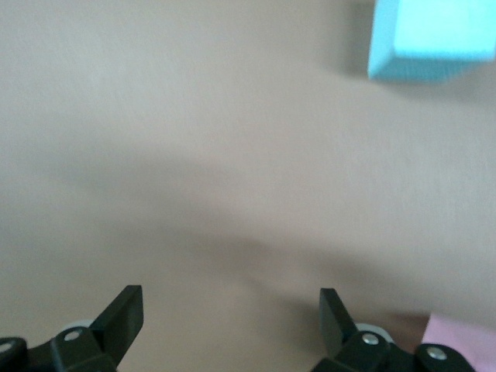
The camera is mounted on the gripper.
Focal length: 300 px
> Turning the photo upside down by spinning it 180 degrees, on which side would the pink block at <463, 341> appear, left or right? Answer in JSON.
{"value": "left"}
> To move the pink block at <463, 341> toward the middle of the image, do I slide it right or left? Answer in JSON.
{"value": "left"}
